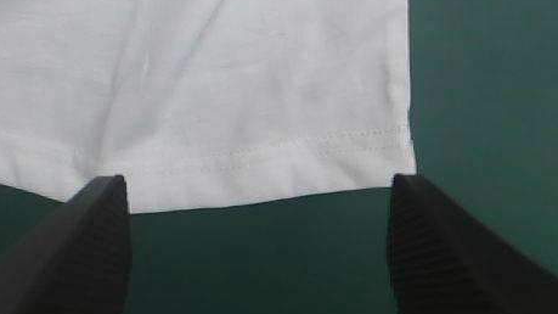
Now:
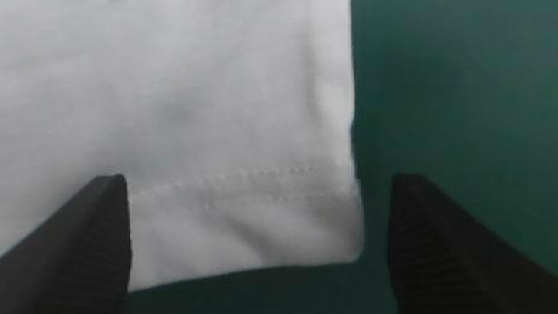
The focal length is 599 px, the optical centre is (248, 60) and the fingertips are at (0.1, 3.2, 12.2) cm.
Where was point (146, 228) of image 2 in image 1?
[289, 163]
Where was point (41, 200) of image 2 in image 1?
[232, 142]
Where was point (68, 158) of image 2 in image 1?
[249, 119]
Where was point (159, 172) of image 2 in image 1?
[299, 130]
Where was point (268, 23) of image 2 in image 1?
[362, 51]
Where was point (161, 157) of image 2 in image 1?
[301, 121]
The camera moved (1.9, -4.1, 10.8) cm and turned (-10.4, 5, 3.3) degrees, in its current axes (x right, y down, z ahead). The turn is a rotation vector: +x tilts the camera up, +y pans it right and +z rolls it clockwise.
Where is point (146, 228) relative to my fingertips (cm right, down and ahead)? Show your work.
In image 1: (289, 163)
Lens distortion: small
Without the rotation = (289, 163) rotated by (10.4, -5, -3.3) degrees = (239, 52)
Disparity in y = 52 − 228 = -176 px
Pixels from centre = 52 − 60 = -8 px
Depth = (focal length × move down − pixels from centre × move ahead) ÷ disparity = (599 × (-4.1) − (-8) × 10.8) ÷ (-176) = (-2455.9 − (-86.4)) ÷ (-176) = -2369.5 ÷ (-176) = 13.5 cm
Right of the camera = (x − centre x) × depth ÷ focal length = (146 − 248) × 13.5 ÷ 599 = -2.3 cm
Down from the camera = (y − centre y) × depth ÷ focal length = (228 − 60) × 13.5 ÷ 599 = 3.8 cm
From the fingertips = (right, down, depth) − fingertips = (-2.3, 3.8, 13.5) − (0.1, 3.2, 12.2) = (-2.4, 0.6, 1.3) cm
Between the fingers? maybe
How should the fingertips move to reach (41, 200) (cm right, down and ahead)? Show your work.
In image 1: (232, 142)
Lens distortion: small
Without the rotation = (232, 142) rotated by (10.4, -5, -3.3) degrees = (181, 35)
Disparity in y = 35 − 200 = -165 px
Pixels from centre = 35 − 60 = -25 px
Depth = (focal length × move down − pixels from centre × move ahead) ÷ disparity = (599 × (-4.1) − (-25) × 10.8) ÷ (-165) = (-2455.9 − (-270)) ÷ (-165) = -2185.9 ÷ (-165) = 13.2 cm
Right of the camera = (x − centre x) × depth ÷ focal length = (41 − 248) × 13.2 ÷ 599 = -4.6 cm
Down from the camera = (y − centre y) × depth ÷ focal length = (200 − 60) × 13.2 ÷ 599 = 3.1 cm
From the fingertips = (right, down, depth) − fingertips = (-4.6, 3.1, 13.2) − (0.1, 3.2, 12.2) = (-4.7, -0.1, 1.0) cm
Between the fingers? maybe
